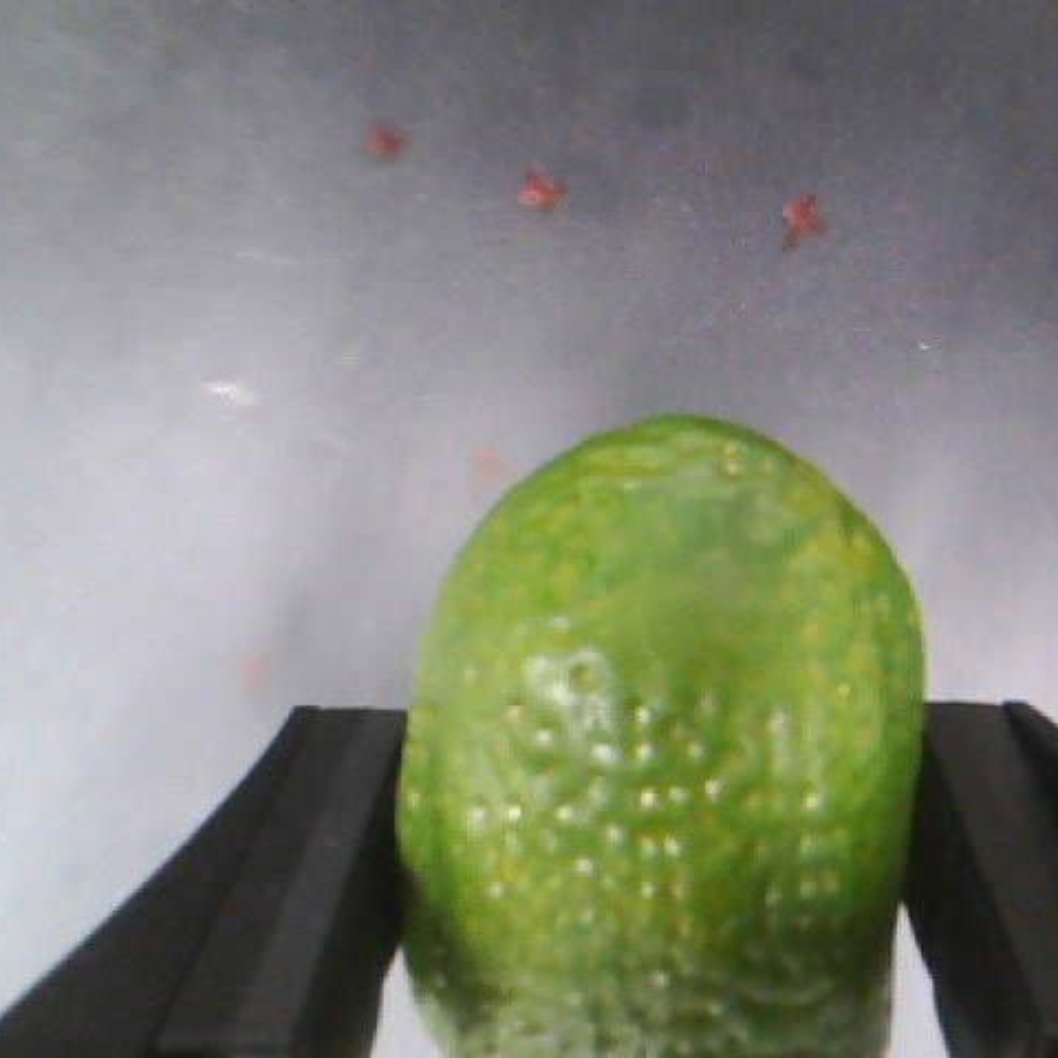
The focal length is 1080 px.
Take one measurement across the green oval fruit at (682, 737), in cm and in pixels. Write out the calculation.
True size ≈ 4.7 cm
Edge pixels: (408, 737), (920, 737)
Apparent size = 920 - 408 = 512 px
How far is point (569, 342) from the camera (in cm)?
30.3
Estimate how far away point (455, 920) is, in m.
0.10
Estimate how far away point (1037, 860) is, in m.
0.09
